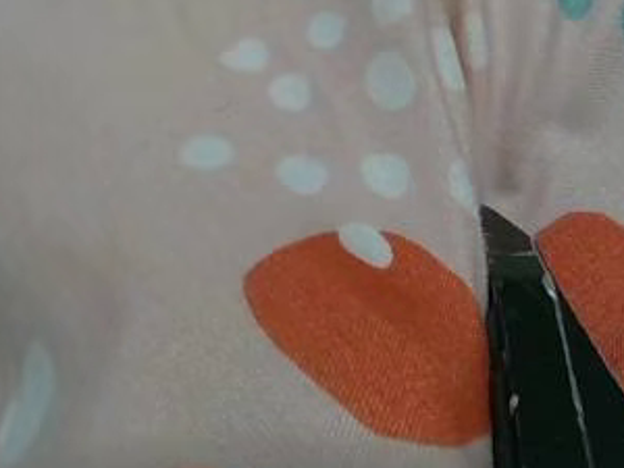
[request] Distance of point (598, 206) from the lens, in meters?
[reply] 0.106
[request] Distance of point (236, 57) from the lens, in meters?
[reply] 0.103
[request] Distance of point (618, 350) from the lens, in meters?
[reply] 0.097
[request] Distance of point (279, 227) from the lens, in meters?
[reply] 0.090
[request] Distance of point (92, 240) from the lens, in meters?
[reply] 0.089
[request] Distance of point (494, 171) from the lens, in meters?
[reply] 0.104
